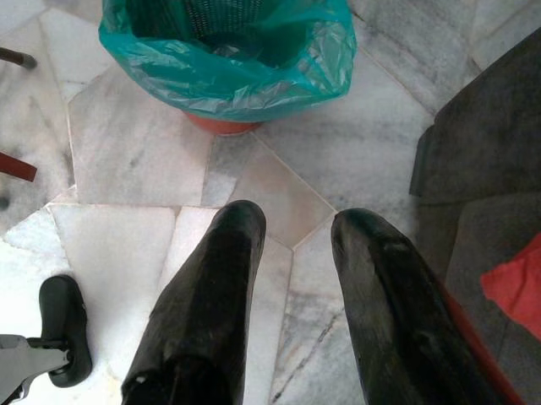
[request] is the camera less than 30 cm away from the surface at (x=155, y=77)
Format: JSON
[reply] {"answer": false}
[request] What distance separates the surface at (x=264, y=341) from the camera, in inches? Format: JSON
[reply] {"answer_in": 25.7}
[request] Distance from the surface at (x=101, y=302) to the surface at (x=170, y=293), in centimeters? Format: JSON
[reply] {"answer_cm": 65.5}
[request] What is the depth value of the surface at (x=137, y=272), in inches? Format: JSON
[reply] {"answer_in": 25.0}
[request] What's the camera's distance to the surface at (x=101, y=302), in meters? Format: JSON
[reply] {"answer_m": 0.625}
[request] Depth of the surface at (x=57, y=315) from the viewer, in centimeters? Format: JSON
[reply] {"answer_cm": 58.4}
